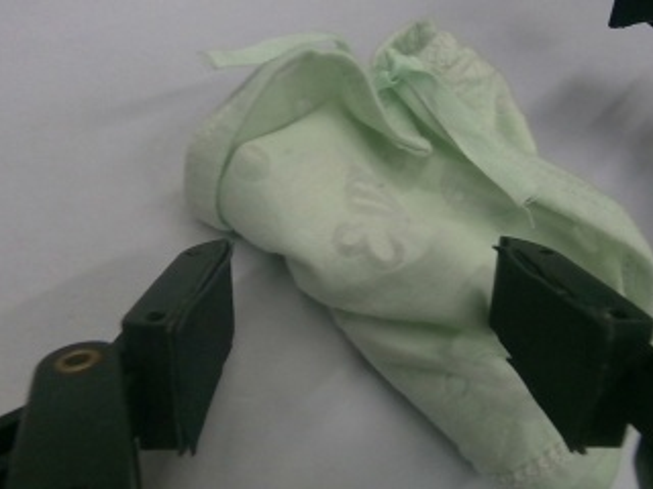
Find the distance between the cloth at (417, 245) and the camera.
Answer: 10.7cm
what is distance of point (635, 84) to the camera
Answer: 26.4cm
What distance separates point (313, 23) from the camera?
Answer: 18.5cm
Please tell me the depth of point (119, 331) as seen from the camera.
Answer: 10.0cm
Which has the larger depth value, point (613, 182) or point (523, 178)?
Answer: point (613, 182)
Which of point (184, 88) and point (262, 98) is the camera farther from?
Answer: point (184, 88)
